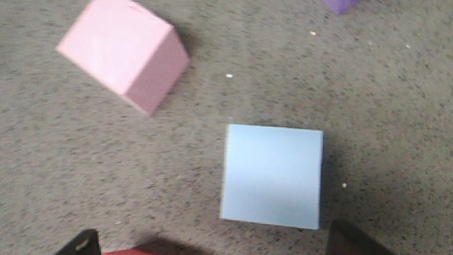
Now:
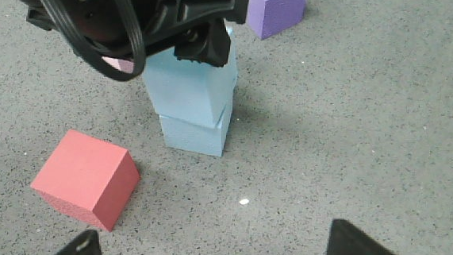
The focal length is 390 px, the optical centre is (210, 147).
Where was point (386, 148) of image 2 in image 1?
out of view
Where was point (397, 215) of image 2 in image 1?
out of view
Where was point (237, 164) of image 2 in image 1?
hidden
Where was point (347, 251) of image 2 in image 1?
on the gripper
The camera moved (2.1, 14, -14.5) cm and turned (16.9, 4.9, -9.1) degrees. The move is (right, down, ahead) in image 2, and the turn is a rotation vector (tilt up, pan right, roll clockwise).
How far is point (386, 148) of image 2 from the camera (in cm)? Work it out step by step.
Same point in image 1: out of view, so can't triangulate
Estimated depth ≈ 40.7 cm
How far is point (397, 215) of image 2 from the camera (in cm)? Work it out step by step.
Same point in image 1: out of view, so can't triangulate
Estimated depth ≈ 37.2 cm
